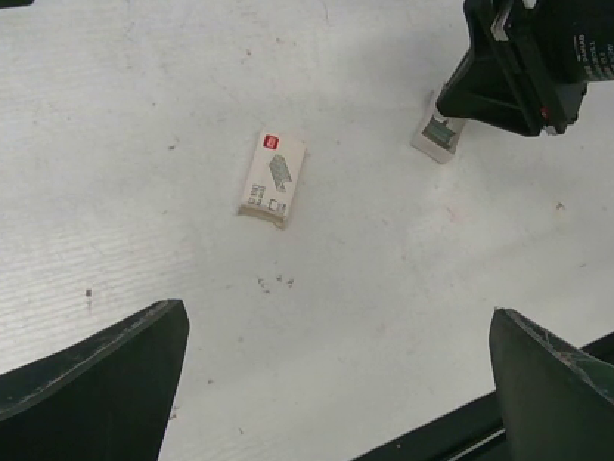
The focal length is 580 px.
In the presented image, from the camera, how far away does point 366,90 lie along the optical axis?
41.0 cm

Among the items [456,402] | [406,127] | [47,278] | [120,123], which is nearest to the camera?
[47,278]

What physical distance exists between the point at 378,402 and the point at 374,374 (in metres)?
0.018

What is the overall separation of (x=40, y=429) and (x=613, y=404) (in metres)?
0.083

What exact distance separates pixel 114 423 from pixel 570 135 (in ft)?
1.471

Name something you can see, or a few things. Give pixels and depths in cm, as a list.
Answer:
- small labelled staple box [273, 178]: 35.4 cm

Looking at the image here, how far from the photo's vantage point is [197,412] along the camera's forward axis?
1.071 feet

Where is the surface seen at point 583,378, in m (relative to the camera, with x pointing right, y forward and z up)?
(0.045, 0.089, -0.024)

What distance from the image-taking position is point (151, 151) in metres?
0.353

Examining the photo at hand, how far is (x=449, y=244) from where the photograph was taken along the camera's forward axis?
1.319ft

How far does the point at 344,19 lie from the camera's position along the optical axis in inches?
16.46

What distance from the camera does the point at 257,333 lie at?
0.347 m

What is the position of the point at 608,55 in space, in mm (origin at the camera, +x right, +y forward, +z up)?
(147, 272, 85)

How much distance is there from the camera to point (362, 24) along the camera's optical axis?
42.2 centimetres

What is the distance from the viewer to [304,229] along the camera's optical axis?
14.62 inches

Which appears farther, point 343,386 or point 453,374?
point 453,374

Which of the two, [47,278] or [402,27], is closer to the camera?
[47,278]

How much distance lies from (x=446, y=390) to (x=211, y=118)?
23.2 centimetres
